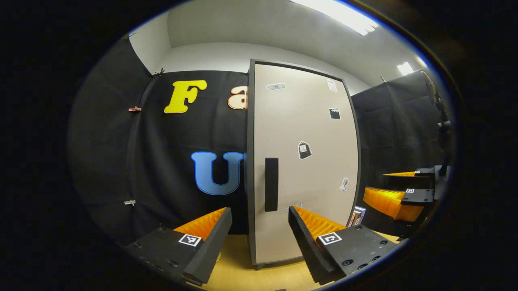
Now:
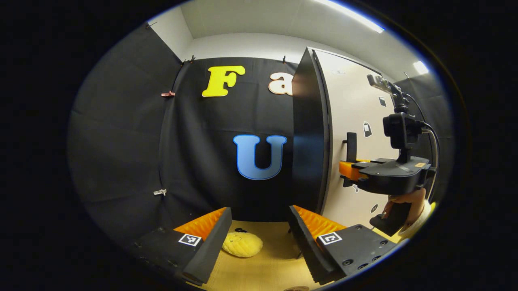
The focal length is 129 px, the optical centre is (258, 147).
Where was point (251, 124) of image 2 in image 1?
[208, 141]
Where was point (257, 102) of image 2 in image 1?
[215, 118]
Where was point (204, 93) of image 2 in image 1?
[166, 110]
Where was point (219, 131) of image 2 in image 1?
[178, 148]
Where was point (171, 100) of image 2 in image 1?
[138, 115]
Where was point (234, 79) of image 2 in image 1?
[195, 94]
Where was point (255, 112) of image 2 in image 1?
[211, 128]
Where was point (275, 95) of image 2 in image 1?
[234, 111]
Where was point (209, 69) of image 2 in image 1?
[174, 84]
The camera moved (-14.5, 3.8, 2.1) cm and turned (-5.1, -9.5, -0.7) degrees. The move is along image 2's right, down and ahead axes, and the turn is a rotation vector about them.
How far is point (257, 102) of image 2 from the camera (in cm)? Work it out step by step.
Same point in image 1: (215, 118)
Lens distortion: too large to triangulate
Depth by eye ≈ 79.2 cm
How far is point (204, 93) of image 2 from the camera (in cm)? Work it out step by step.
Same point in image 1: (166, 110)
Lens distortion: too large to triangulate
Depth by eye ≈ 74.7 cm
